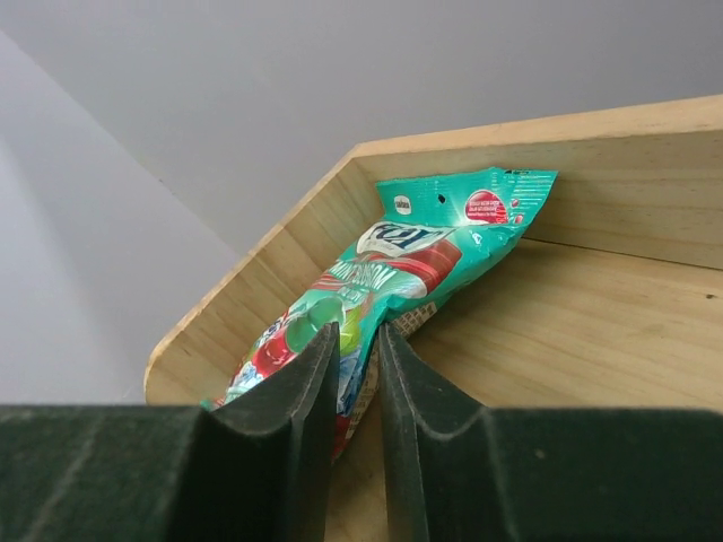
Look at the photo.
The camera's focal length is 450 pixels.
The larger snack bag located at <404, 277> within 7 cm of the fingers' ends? Yes
